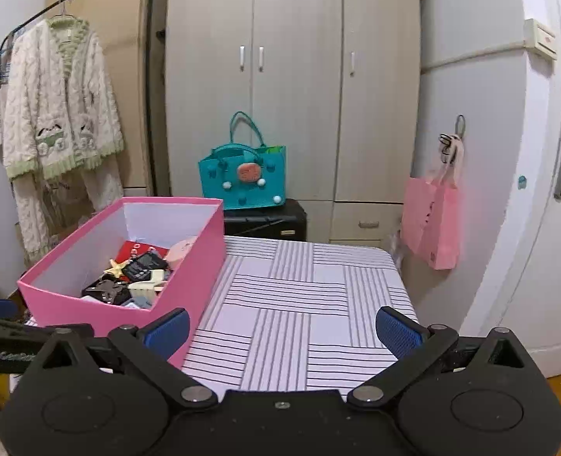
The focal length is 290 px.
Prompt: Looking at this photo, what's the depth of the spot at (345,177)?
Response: 122.5 cm

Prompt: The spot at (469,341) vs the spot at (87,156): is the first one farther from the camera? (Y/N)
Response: N

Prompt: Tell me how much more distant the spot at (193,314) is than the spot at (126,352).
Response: 28.1 cm

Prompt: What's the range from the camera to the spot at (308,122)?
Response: 112.1 cm

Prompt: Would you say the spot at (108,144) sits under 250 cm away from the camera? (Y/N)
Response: Y

